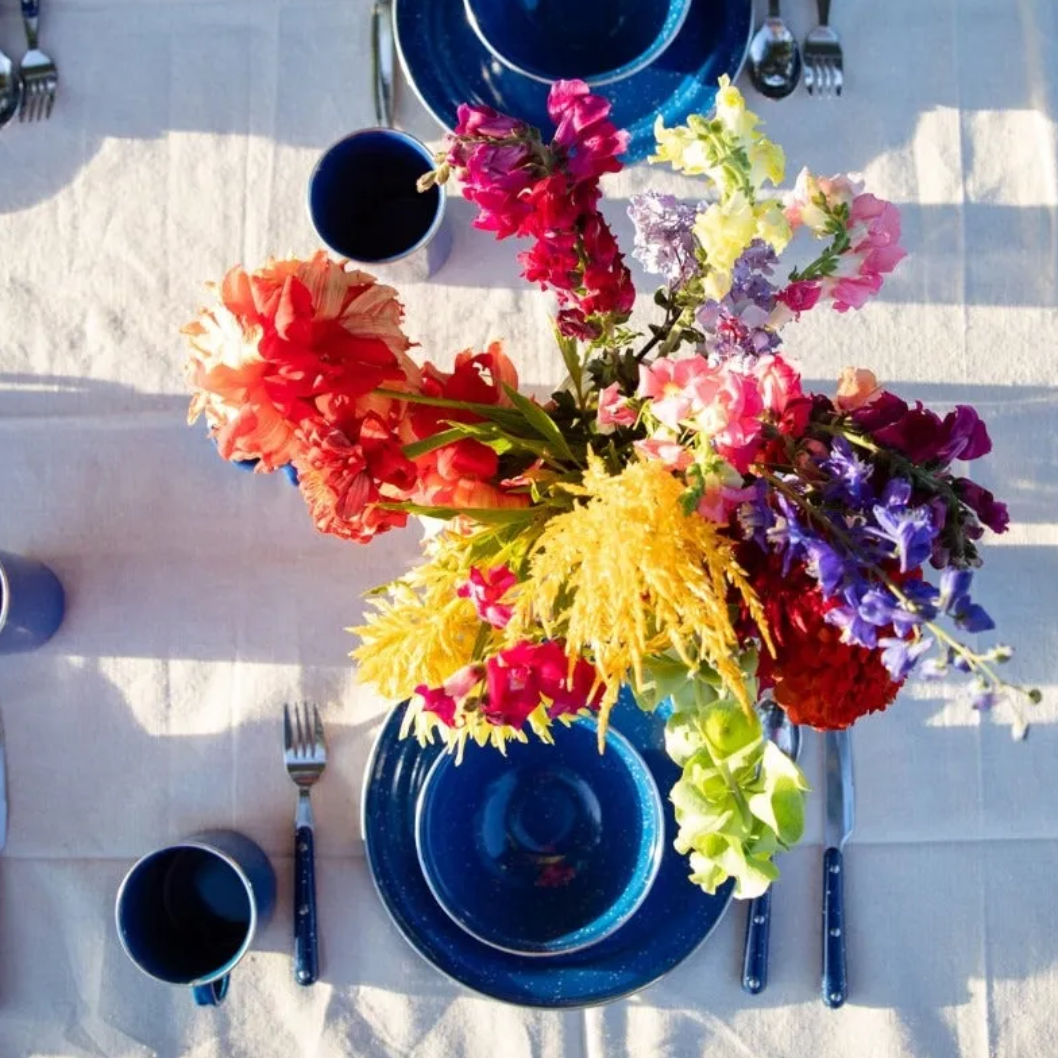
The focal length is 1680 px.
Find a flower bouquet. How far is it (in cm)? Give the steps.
Pixel: (632, 466)
Opposite edges: (238, 270), (1018, 714)
Size in the image = √((1018 − 238)² + (714 − 270)²) = 898 px
True size ≈ 44.6 cm
Depth = focal length × true size / size in the image = 1680 × 44.6 / 898 = 83.4 cm
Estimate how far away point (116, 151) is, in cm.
128.1
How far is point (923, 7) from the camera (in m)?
1.290
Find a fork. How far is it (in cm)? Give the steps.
Pixel: (304, 777)
Opposite edges: (301, 705), (309, 983)
Size in the image = √((309 − 301)² + (983 − 705)²) = 278 px
True size ≈ 19.9 cm
Depth = focal length × true size / size in the image = 1680 × 19.9 / 278 = 120.3 cm
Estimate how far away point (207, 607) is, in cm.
122.3
